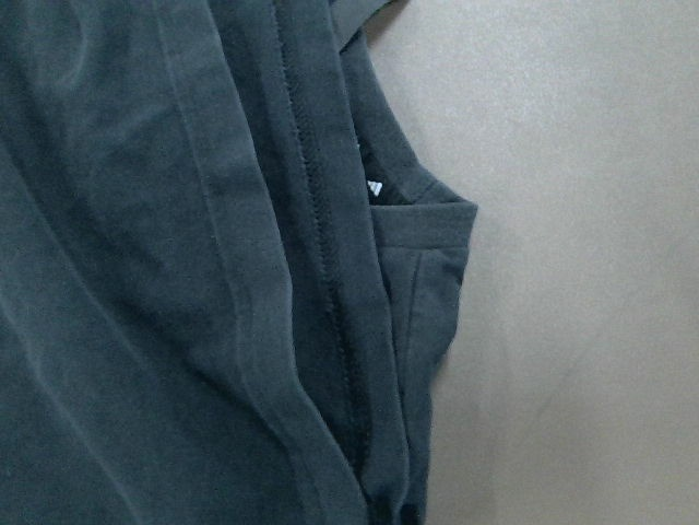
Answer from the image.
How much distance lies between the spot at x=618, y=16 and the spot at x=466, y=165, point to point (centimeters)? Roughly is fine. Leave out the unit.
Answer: 8
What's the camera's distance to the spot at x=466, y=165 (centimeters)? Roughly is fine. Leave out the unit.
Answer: 18
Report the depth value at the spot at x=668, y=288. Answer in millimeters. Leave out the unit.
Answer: 166
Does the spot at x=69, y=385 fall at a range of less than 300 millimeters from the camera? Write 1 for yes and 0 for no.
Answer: 1
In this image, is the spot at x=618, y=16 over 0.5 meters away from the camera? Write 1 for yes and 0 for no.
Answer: 0
